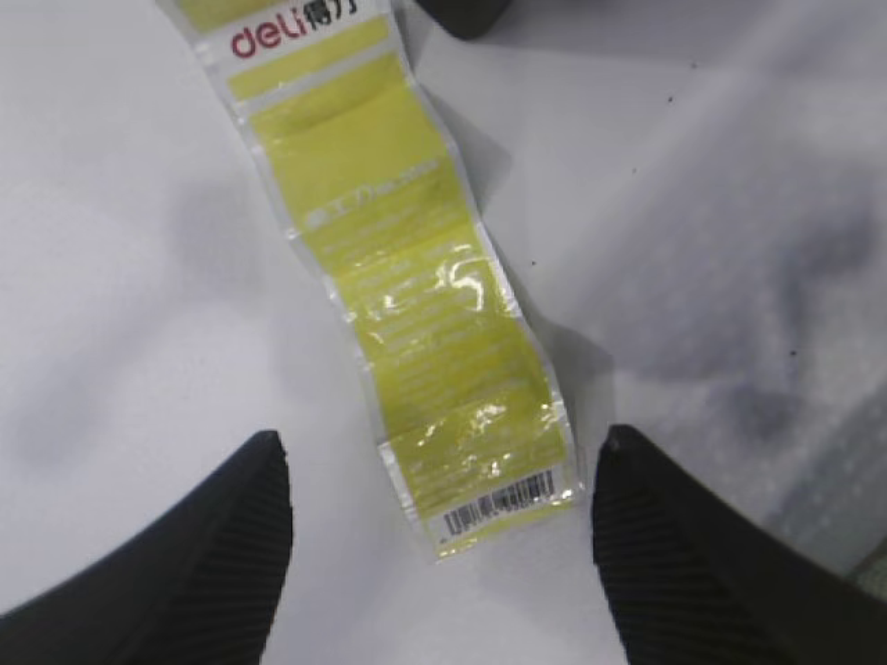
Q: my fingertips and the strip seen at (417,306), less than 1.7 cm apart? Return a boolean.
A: False
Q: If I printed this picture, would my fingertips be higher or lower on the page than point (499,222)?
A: Lower
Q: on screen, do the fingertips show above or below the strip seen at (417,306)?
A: Below
